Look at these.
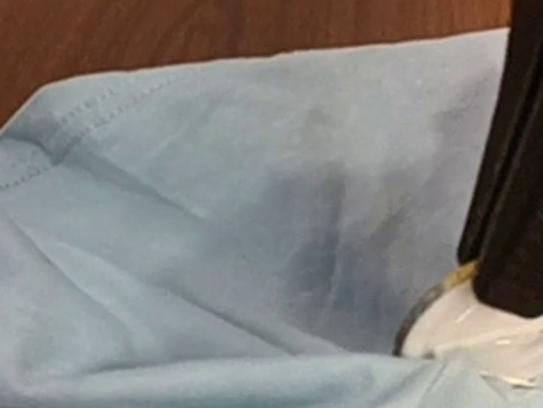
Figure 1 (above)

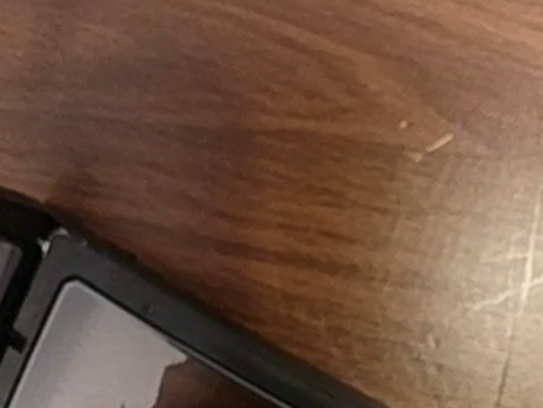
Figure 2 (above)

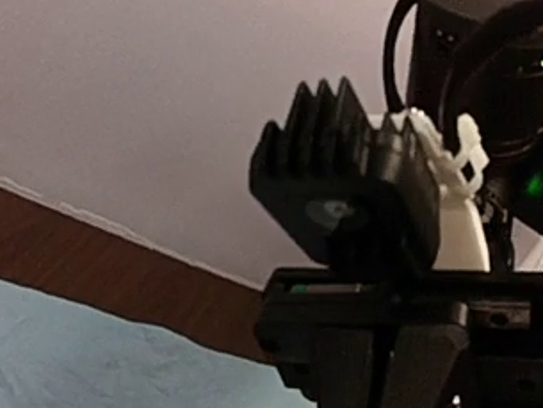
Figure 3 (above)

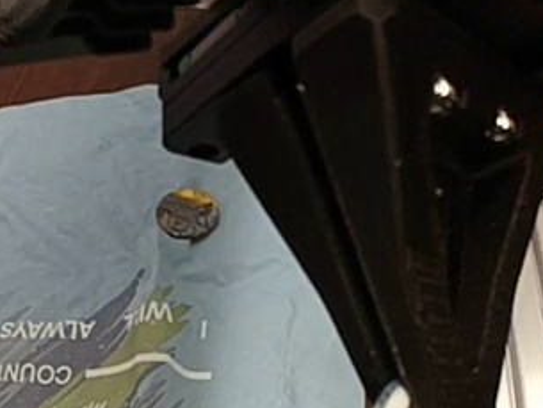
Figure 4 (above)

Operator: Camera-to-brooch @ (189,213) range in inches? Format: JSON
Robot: {"answer_in": 16.2}
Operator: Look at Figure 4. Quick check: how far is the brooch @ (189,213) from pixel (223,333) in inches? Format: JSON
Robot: {"answer_in": 3.8}
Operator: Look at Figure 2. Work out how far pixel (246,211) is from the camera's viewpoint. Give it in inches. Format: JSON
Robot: {"answer_in": 4.2}
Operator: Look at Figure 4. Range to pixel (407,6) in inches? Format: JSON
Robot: {"answer_in": 3.7}
